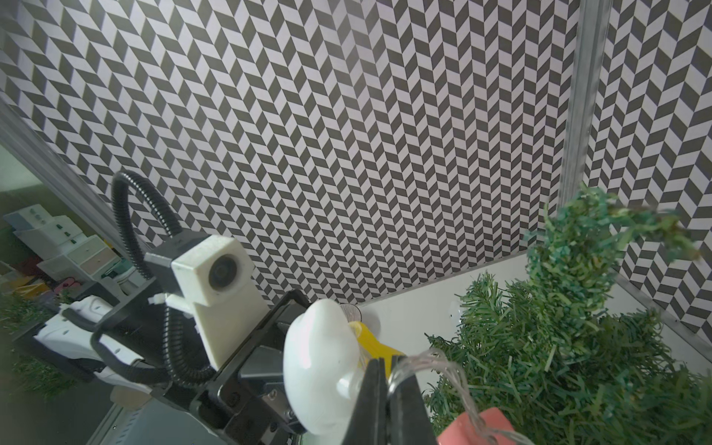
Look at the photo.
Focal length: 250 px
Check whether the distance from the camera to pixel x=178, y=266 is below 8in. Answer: yes
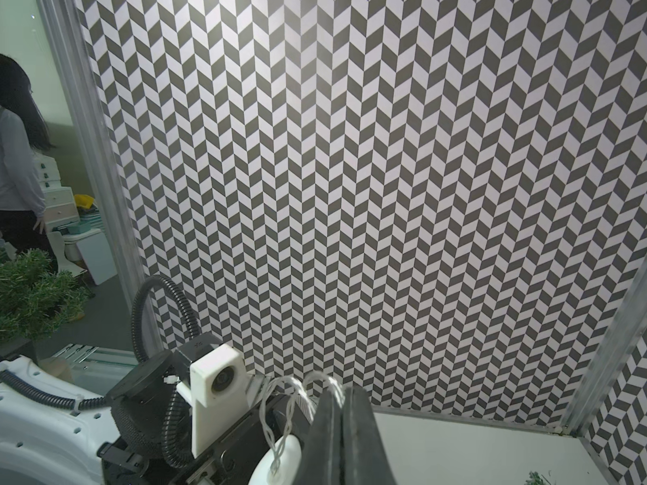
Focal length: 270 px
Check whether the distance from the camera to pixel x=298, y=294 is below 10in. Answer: no
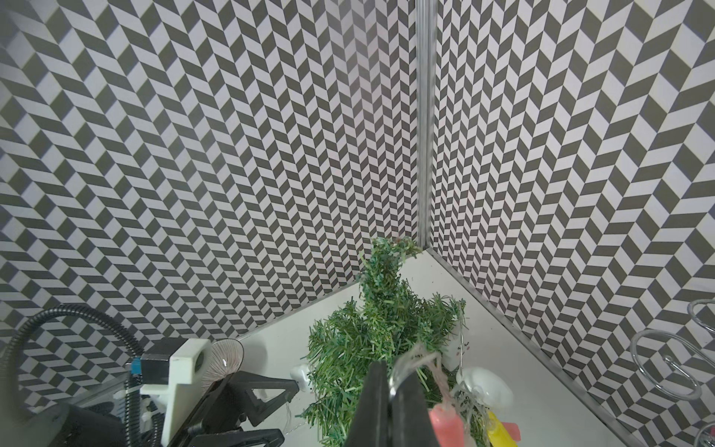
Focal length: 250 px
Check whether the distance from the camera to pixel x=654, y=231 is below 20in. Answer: yes
